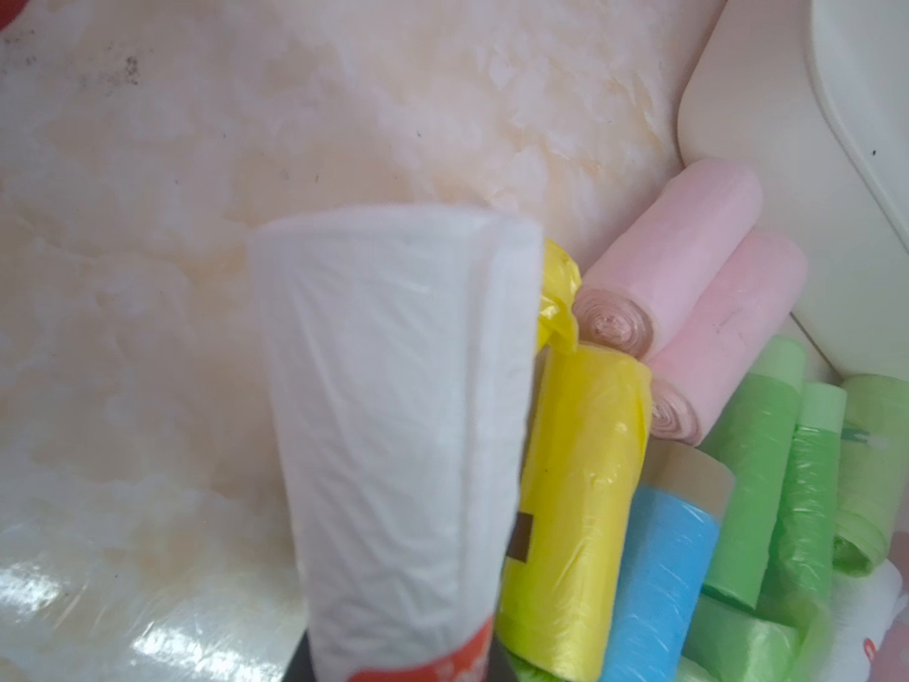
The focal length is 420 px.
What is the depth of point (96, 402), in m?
0.145
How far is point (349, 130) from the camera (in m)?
0.187
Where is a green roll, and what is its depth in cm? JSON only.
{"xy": [886, 402], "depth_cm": 28.5}
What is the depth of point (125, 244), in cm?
15.1
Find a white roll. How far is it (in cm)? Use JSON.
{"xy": [869, 599], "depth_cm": 25.5}
